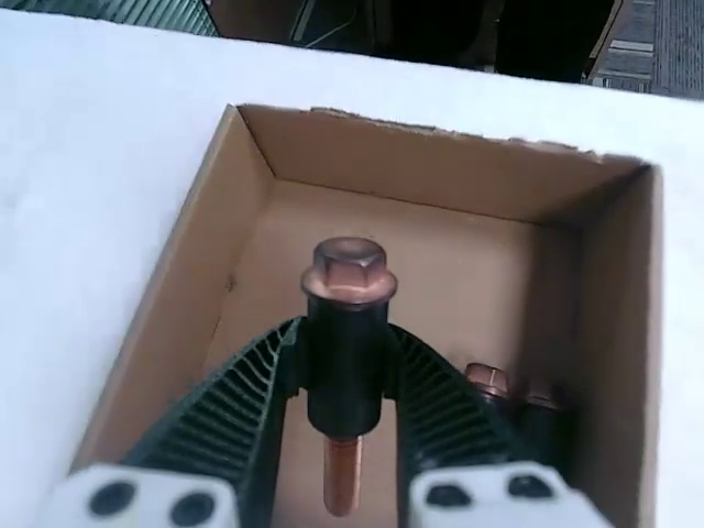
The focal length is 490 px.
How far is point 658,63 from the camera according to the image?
41.42 inches

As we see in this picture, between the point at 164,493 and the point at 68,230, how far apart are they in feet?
0.666

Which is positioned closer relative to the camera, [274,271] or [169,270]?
[169,270]

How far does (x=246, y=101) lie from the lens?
25.8 centimetres

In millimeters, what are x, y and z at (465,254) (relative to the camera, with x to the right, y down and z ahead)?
(44, -4, 208)

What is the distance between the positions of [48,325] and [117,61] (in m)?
0.154

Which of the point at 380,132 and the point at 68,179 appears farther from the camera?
the point at 68,179

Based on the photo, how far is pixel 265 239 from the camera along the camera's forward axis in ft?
0.726

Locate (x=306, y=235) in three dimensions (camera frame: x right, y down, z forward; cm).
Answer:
(-2.5, -1.3, 22.0)

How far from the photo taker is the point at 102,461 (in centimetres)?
15.0

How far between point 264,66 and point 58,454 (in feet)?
0.674

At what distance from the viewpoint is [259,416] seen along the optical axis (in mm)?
98

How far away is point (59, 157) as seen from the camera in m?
0.256

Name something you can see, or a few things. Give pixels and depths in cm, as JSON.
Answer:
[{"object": "black sleeve", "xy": [344, 373], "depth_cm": 12.7}, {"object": "copper bolt", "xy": [351, 273], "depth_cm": 11.8}]

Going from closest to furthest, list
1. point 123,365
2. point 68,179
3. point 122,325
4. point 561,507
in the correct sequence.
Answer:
point 561,507
point 123,365
point 122,325
point 68,179

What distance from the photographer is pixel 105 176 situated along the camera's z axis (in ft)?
0.813

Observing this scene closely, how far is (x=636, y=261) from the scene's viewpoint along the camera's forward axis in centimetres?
15.3

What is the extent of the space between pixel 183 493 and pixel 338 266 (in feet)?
0.195
